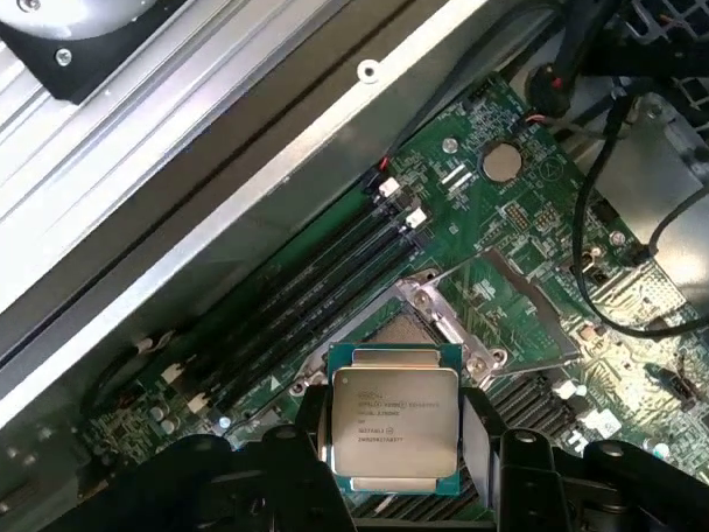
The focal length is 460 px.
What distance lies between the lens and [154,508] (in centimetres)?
8.0

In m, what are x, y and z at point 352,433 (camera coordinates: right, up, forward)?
(0.000, -0.050, 0.136)

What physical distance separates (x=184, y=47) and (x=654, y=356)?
32.0cm

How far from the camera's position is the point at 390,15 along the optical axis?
9.4cm

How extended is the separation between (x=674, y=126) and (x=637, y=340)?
4.71 inches

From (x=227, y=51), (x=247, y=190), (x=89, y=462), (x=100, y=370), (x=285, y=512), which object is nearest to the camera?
(x=285, y=512)

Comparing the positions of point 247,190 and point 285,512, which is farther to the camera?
point 247,190

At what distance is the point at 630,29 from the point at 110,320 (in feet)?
0.880

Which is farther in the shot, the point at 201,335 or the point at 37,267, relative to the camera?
the point at 37,267

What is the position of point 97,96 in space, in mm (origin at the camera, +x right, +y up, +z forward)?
(-156, 103, 278)

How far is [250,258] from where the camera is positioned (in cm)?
22.6

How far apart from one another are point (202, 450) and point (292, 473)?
2.3cm

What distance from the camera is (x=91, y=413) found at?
251 millimetres

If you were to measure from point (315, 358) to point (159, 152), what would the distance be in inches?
6.15

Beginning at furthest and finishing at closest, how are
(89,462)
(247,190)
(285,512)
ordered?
(89,462), (247,190), (285,512)

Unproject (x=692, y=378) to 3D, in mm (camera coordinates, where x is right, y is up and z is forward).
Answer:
(182, -61, 242)

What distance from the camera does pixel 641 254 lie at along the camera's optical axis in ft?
0.740

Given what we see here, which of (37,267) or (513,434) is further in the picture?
(37,267)

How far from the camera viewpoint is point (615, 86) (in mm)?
252

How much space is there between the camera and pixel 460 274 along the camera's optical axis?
0.809 feet

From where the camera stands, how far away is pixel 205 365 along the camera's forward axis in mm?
251

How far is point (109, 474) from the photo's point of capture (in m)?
0.247

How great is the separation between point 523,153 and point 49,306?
0.223 metres
